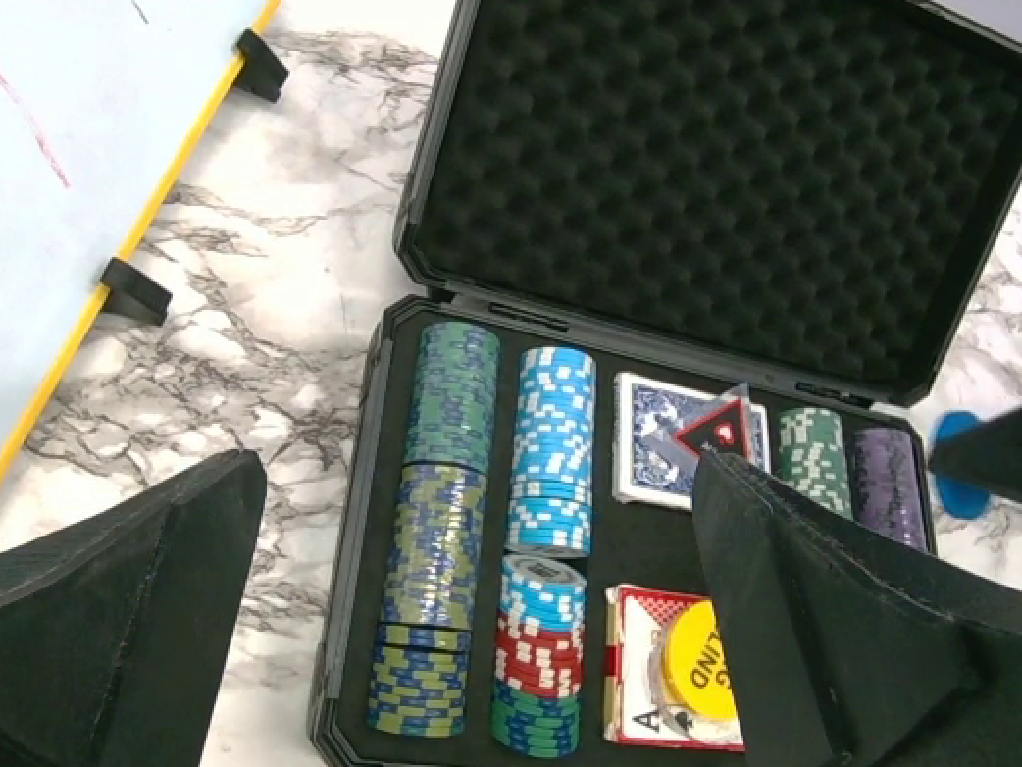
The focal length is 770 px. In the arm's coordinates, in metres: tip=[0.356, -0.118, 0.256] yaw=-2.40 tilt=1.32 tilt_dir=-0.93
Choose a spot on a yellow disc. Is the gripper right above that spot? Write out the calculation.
Yellow disc: pixel (697, 677)
Spot straight below the gripper: (301, 615)
Offset right in the picture ≈ 0.160 m
Offset up in the picture ≈ -0.027 m
Picture right, in the arm's axes = (cos(yaw), sin(yaw)) = (cos(-2.40), sin(-2.40)) = (-0.737, -0.675)
Picture up, in the arm's axes = (-sin(yaw), cos(yaw)) = (0.675, -0.737)
Move = offset right × picture right + offset up × picture up = 0.160 × (-0.737, -0.675) + (-0.027) × (0.675, -0.737) = (-0.136, -0.088) m
Goal = tip + move = (0.356, -0.118) + (-0.136, -0.088) = (0.220, -0.206) m
Length of the move = √((-0.136)² + (-0.088)²) = 0.162 m
Lined up (within 0.02 m)? 0.162 ≥ 0.02, so no
